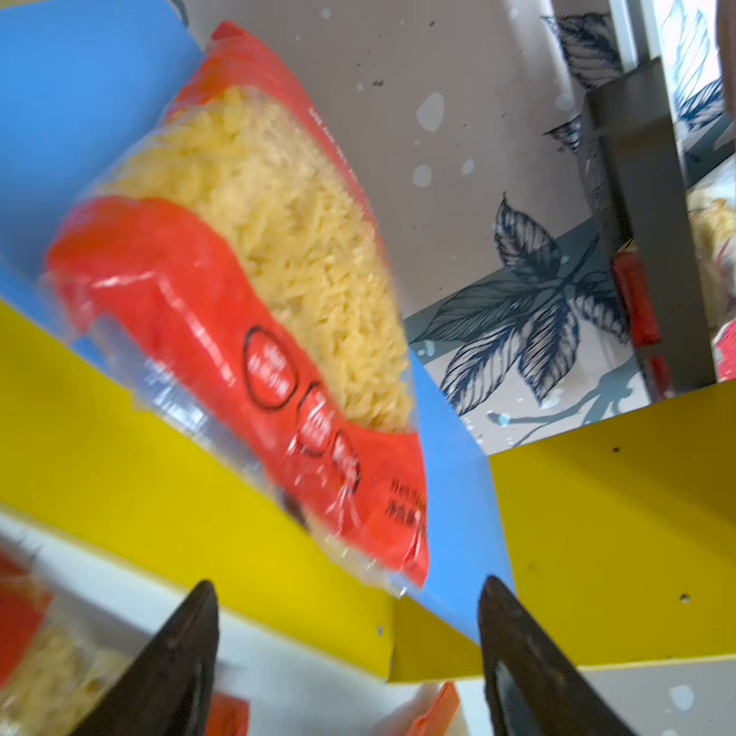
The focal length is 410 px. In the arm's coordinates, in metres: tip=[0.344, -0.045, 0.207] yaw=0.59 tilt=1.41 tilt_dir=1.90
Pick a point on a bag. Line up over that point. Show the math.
Bag: pixel (220, 269)
Where the gripper would land: (15, 672)
Offset right in the picture ≈ -0.056 m, ignoring height (the point only appears right of the landing spot because of the viewpoint)
Offset up in the picture ≈ 0.054 m
Picture right, in the arm's axes = (cos(yaw), sin(yaw)) = (cos(0.59), sin(0.59)) = (0.831, 0.556)
Picture up, in the arm's axes = (-sin(yaw), cos(yaw)) = (-0.556, 0.831)
Move = offset right × picture right + offset up × picture up = -0.056 × (0.831, 0.556) + 0.054 × (-0.556, 0.831) = (-0.077, 0.014) m
Target = tip + move = (0.344, -0.045) + (-0.077, 0.014) = (0.267, -0.031) m
Distance to move = √((-0.077)² + 0.014²) = 0.078 m
Lined up to begin with (within 0.02 m)? 0.078 ≥ 0.02, so no
